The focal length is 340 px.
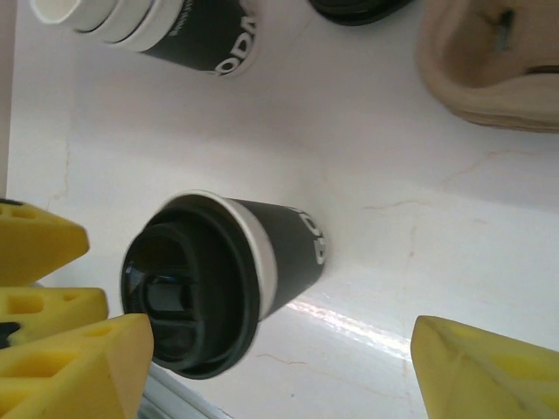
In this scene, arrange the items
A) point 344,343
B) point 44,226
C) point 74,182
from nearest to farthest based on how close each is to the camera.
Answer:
point 44,226 < point 344,343 < point 74,182

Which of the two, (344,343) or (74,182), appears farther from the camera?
(74,182)

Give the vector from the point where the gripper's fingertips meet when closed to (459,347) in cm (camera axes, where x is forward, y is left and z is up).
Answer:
(-2.2, -3.7, 0.4)

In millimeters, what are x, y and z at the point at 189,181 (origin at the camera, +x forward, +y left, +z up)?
(338, 87, 28)

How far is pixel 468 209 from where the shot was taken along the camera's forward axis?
0.680ft

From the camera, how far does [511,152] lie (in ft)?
0.64

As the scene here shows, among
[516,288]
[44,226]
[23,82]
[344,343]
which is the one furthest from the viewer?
[23,82]

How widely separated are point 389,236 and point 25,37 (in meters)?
0.62

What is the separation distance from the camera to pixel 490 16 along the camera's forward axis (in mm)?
168

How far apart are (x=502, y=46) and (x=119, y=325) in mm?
213

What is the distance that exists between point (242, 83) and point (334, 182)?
12.5cm

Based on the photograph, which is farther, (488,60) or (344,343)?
(344,343)

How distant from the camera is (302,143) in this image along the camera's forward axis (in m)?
0.27

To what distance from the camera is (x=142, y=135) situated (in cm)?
37.7

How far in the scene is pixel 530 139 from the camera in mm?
190

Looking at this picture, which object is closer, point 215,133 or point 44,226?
point 44,226

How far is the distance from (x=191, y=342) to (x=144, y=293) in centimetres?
3.8

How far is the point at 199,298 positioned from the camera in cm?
14.7

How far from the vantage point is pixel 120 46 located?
213 mm

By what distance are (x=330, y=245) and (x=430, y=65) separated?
141 mm

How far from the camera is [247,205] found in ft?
0.63

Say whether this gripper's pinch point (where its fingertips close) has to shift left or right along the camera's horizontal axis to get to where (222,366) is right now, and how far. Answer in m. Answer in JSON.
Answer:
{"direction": "left", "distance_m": 0.028}

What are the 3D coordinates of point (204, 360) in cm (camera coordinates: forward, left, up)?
(16.0, 3.4, -7.1)

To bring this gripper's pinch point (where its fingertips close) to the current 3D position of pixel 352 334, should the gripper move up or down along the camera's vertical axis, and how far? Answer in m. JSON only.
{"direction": "down", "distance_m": 0.058}

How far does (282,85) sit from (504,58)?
0.506 ft

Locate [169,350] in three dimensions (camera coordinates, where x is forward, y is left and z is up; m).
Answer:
(0.165, 0.052, -0.068)

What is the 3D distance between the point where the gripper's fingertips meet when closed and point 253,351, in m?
0.23
